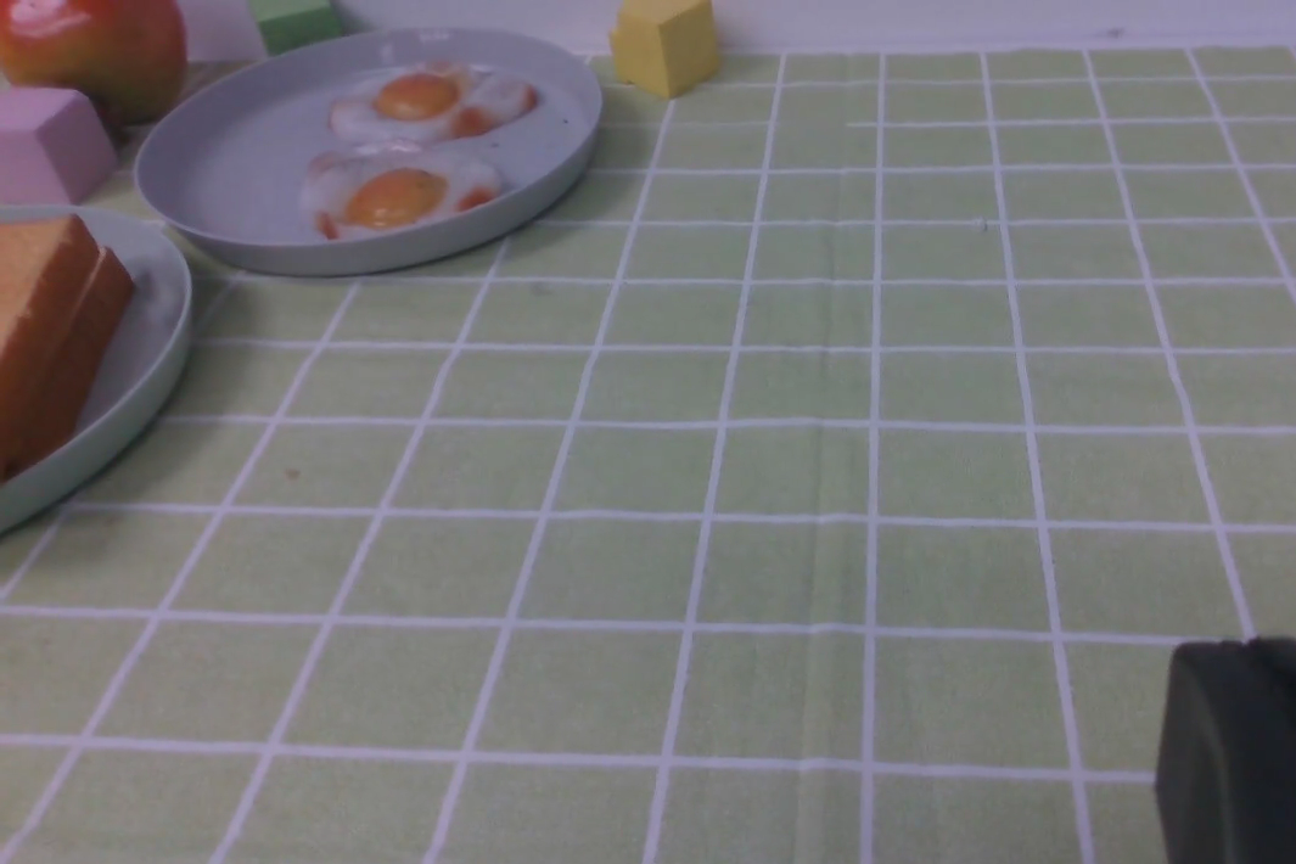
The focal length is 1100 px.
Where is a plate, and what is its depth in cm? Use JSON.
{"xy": [229, 150], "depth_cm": 47.8}
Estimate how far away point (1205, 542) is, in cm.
30.3
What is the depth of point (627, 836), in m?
0.247
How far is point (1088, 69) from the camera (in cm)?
51.5
